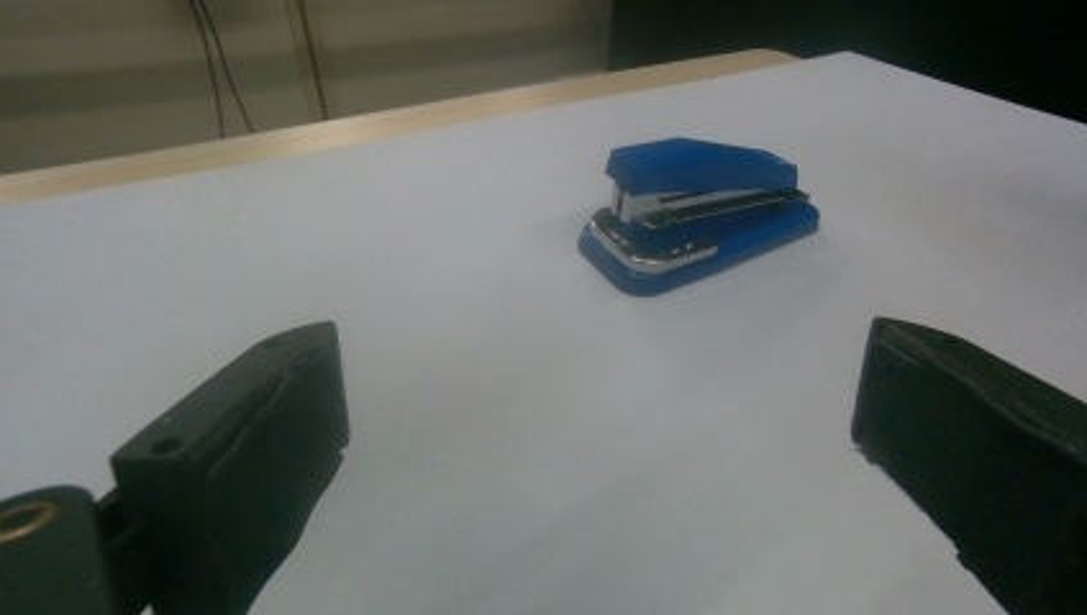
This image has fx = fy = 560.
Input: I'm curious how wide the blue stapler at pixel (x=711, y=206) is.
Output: 6.7 cm
